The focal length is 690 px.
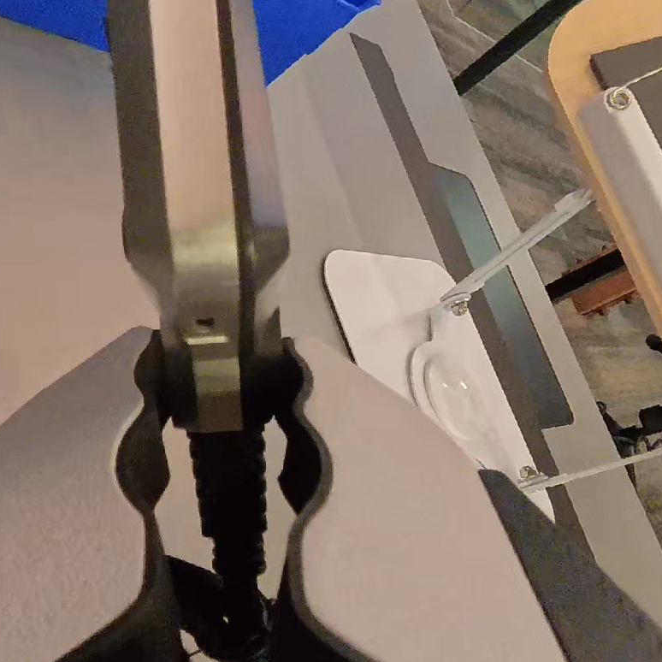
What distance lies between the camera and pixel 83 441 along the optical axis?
9.0cm

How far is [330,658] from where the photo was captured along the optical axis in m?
0.07

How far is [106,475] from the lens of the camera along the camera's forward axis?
8.5 centimetres

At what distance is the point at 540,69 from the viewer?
4.18 meters

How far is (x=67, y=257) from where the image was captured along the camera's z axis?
1.004 feet

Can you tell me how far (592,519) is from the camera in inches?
22.80
